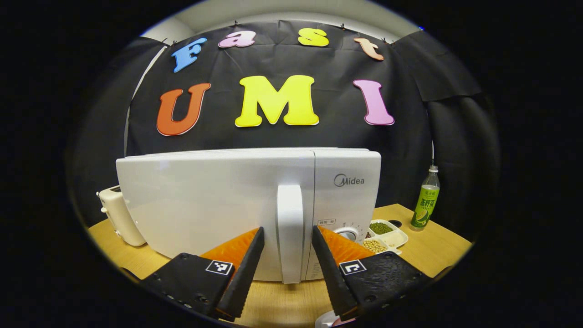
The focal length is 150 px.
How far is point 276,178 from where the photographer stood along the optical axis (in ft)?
0.434

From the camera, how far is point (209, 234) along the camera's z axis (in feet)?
0.456

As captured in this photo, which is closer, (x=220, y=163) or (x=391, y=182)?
(x=220, y=163)

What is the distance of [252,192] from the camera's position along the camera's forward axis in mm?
134

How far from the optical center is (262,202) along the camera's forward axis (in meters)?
0.136

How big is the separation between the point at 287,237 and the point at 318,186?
6.1 cm

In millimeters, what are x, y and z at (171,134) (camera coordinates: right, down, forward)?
(-548, -171, 501)

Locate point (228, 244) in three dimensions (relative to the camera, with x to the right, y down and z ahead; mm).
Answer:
(-52, 77, 101)

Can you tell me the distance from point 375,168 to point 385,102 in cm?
63.9

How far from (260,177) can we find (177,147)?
0.621 meters

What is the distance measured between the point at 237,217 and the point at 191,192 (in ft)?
0.199

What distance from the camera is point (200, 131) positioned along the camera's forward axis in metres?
0.528

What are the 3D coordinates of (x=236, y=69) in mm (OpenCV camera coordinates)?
(-246, -523, 506)

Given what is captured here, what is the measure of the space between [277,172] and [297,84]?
56.2 cm

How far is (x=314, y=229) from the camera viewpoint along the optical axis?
0.135 metres

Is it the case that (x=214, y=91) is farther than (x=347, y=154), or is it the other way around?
(x=214, y=91)

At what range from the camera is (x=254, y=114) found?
1.772 feet

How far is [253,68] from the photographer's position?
1.683ft

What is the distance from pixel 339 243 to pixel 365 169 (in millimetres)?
85

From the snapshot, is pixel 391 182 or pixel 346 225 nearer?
pixel 346 225

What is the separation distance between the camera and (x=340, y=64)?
508 millimetres
